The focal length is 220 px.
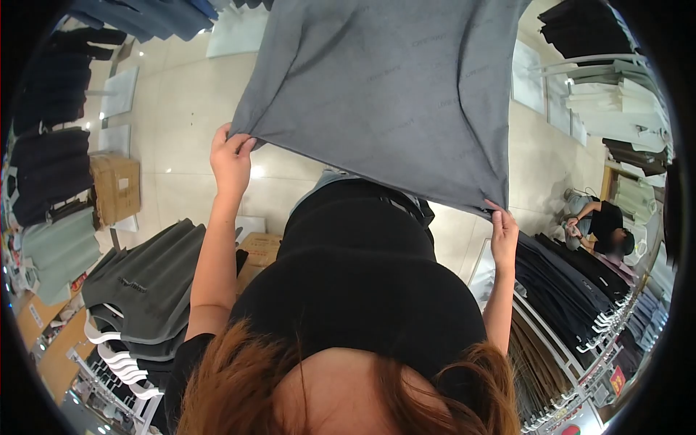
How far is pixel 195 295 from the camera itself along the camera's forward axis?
0.28 m

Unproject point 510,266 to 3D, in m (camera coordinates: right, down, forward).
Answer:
(0.299, 0.091, 0.301)

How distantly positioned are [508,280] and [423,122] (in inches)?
13.05

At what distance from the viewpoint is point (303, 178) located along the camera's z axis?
1257 millimetres

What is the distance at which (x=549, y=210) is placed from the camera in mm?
1289

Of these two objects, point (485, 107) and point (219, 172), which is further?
point (485, 107)

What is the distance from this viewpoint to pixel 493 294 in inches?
12.13

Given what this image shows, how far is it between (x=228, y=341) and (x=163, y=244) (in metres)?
0.78

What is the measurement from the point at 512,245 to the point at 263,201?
4.299ft

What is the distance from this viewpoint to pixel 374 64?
337 mm

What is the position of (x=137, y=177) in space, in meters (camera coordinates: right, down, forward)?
(-1.540, -0.279, 1.131)

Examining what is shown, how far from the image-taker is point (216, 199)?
30.8cm

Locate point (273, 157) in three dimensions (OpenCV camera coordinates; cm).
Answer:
(-40.5, -34.3, 127.3)

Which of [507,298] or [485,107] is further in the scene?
[485,107]

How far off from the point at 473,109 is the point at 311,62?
32.1cm

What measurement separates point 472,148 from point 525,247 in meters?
1.20

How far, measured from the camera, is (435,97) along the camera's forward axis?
360mm

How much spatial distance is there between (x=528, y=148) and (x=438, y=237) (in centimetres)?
113.3

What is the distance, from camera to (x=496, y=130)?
34.7 centimetres

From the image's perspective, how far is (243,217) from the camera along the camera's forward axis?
136.7 cm
